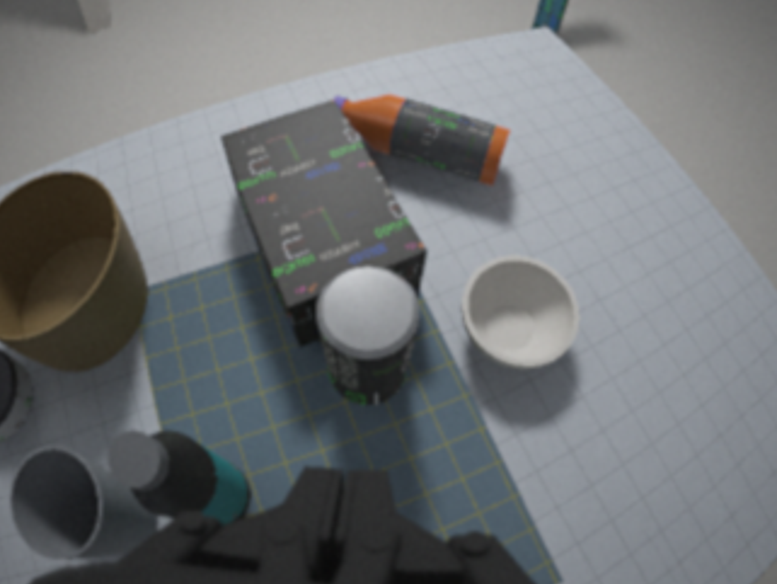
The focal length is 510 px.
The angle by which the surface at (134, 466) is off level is 0°.
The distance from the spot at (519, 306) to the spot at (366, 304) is 7.5 inches.
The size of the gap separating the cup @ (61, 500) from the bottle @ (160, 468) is 0.9 inches.
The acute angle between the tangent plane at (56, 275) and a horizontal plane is 1°.
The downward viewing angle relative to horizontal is 62°.
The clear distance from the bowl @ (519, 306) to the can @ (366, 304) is 2.0 inches.
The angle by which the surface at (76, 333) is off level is 87°.
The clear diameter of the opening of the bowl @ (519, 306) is 3.7 inches.
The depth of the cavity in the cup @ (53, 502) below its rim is 4.3 inches.
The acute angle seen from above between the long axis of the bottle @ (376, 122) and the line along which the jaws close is 17°.
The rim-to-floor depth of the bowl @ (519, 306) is 1.6 inches.
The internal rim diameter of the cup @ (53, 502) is 2.8 inches.
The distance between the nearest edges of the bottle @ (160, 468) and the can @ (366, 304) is 4.1 inches.
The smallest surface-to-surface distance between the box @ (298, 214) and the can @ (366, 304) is 0.3 inches.
